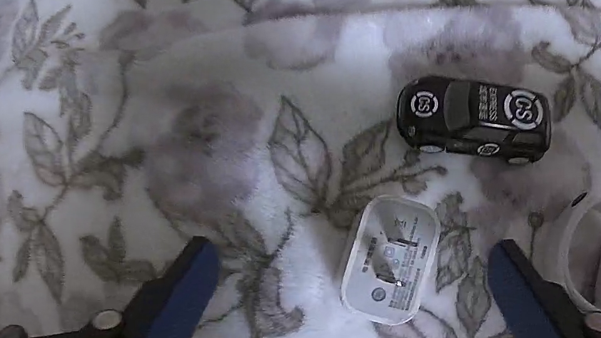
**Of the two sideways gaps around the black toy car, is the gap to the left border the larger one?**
Yes.

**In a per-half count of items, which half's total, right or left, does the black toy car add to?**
Right.

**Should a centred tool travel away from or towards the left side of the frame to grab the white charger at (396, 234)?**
Away from.

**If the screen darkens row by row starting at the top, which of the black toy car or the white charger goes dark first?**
The black toy car.

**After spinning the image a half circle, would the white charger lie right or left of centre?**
Left.

